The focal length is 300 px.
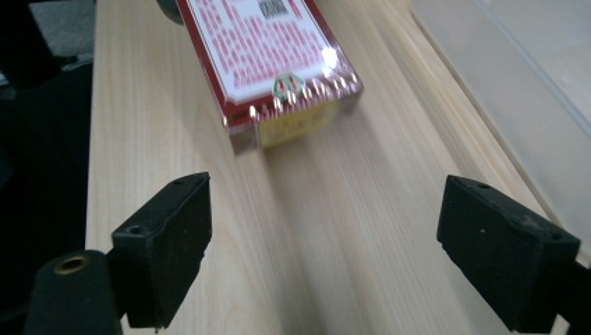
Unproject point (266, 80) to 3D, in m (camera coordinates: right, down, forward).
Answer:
(-0.011, -0.035, 0.121)

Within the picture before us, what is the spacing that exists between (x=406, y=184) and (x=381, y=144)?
0.028 m

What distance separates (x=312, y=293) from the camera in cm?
14.1

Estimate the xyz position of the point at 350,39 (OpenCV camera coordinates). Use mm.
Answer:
(40, -92, 217)

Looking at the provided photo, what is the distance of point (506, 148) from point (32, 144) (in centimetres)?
36.7

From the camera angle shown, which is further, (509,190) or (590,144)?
(509,190)

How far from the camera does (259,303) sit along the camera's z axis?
0.139 m

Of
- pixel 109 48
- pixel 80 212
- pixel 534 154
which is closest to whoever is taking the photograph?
pixel 534 154

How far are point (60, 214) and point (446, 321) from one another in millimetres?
282

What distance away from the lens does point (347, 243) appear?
5.95 inches

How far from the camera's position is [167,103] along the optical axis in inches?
7.63

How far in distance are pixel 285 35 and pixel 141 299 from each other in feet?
0.362

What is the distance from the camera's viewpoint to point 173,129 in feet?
0.607

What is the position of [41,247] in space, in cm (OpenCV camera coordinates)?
(-19.5, 6.2, 23.0)

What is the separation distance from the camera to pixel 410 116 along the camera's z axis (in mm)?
185

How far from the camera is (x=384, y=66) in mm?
205

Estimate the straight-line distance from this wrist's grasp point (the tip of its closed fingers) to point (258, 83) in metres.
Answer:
0.047

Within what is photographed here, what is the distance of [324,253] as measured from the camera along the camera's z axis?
149mm

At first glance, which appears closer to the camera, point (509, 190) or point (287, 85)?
point (287, 85)

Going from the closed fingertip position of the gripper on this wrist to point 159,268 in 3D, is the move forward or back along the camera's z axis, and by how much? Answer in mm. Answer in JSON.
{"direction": "back", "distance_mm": 48}

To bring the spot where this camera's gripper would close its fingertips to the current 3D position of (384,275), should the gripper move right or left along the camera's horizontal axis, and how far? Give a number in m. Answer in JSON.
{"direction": "right", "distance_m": 0.034}

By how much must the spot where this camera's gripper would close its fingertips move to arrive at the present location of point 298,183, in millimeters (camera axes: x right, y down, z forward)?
(-7, 2, 54)

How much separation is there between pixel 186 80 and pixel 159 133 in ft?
0.142

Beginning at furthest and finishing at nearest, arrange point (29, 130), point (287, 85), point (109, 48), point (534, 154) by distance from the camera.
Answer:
point (29, 130) → point (109, 48) → point (534, 154) → point (287, 85)

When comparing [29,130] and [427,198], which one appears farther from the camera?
[29,130]

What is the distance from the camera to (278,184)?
0.166 metres

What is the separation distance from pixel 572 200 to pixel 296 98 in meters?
0.133
